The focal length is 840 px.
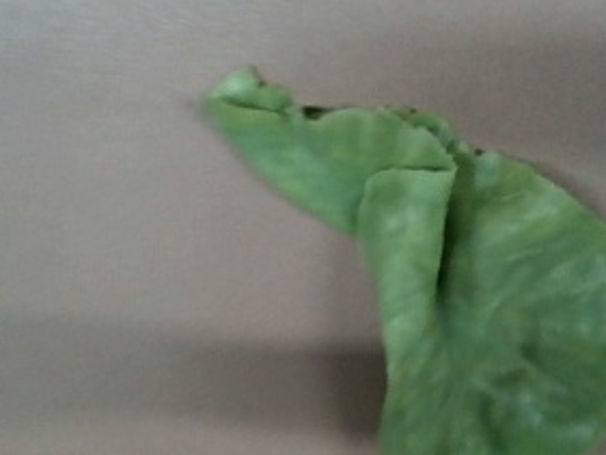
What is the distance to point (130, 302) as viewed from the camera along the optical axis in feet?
0.810

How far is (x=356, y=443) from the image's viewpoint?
0.824 ft

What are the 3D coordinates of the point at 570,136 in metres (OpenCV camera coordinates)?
(0.073, -0.025, 0.222)

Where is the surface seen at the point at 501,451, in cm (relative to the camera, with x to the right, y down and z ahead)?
(5.9, 6.7, 24.3)

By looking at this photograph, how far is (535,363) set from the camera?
234 millimetres

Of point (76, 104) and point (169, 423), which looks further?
point (169, 423)

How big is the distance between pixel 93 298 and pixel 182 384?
36 mm

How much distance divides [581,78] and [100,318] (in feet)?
0.497

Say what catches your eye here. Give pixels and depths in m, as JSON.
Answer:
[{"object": "lettuce", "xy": [473, 348], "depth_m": 0.234}]

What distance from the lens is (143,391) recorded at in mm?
254

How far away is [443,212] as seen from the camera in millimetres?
215

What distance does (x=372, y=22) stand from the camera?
220 millimetres

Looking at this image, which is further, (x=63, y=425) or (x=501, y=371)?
(x=63, y=425)

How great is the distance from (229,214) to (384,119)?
2.04 inches

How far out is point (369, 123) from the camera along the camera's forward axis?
220mm

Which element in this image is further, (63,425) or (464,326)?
(63,425)

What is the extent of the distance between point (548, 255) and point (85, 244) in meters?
0.130

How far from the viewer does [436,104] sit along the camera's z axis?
0.224m
